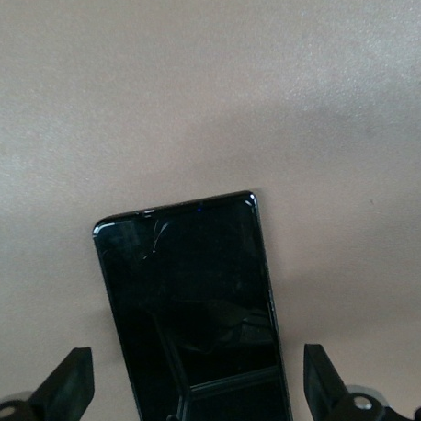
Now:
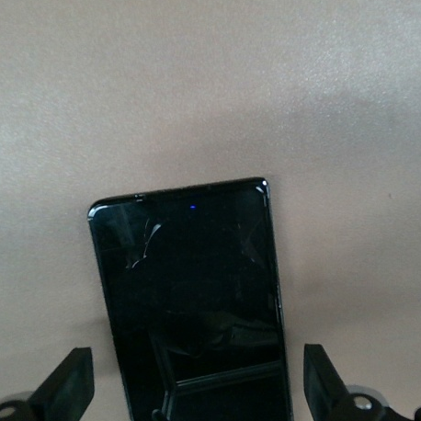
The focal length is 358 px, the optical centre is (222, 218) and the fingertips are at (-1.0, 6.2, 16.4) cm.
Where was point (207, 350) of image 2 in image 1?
[217, 347]
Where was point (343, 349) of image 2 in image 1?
[340, 349]
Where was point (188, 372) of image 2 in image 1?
[200, 377]
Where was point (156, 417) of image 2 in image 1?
out of view
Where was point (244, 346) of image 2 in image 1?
[252, 344]
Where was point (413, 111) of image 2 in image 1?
[388, 122]
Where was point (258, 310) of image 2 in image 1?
[256, 311]
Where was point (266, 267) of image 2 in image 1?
[257, 274]
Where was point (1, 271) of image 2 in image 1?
[16, 287]
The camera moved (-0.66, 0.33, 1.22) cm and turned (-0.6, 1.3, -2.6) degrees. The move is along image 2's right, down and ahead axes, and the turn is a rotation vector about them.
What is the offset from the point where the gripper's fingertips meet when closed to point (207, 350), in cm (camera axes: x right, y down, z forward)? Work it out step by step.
In image 1: (217, 347)
Lens distortion: small
Without the rotation = (217, 347) rotated by (0.6, -1.3, 2.6) degrees = (203, 342)
Shift in y = 342 - 350 = -8 px, too small to triangulate
Estimated depth ≈ 15.0 cm
Right of the camera = (x - centre x) × depth / focal length = (207 - 222) × 15.0 / 358 = -0.6 cm
Down from the camera = (y - centre y) × depth / focal length = (350 - 218) × 15.0 / 358 = 5.5 cm
Offset = (right, down, depth) - fingertips = (-0.6, 5.5, 15.0) - (-1.0, 6.2, 16.4) = (0.4, -0.7, -1.4) cm
Would closing now pinch that exact spot? yes
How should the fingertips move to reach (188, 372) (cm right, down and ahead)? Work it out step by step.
In image 1: (200, 377)
Lens distortion: small
Without the rotation = (200, 377) rotated by (0.6, -1.3, 2.6) degrees = (185, 371)
Shift in x = 185 - 188 = -3 px, too small to triangulate
Estimated depth ≈ 15.1 cm
Right of the camera = (x - centre x) × depth / focal length = (188 - 222) × 15.1 / 358 = -1.4 cm
Down from the camera = (y - centre y) × depth / focal length = (372 - 218) × 15.1 / 358 = 6.5 cm
Offset = (right, down, depth) - fingertips = (-1.4, 6.5, 15.1) - (-1.0, 6.2, 16.4) = (-0.4, 0.3, -1.3) cm
Would closing now pinch that exact spot? yes
